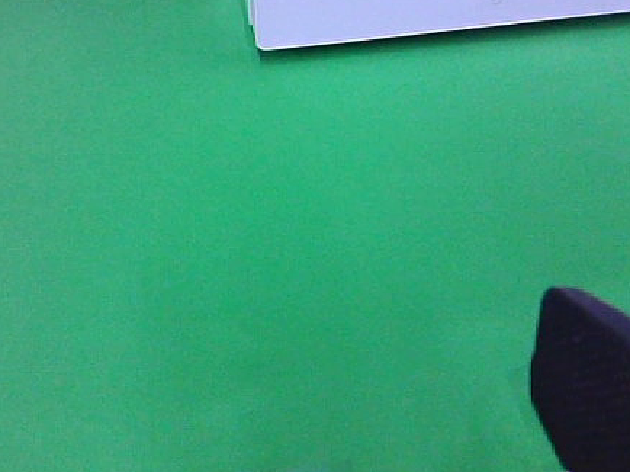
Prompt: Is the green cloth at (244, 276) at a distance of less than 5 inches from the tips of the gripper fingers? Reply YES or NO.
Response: NO

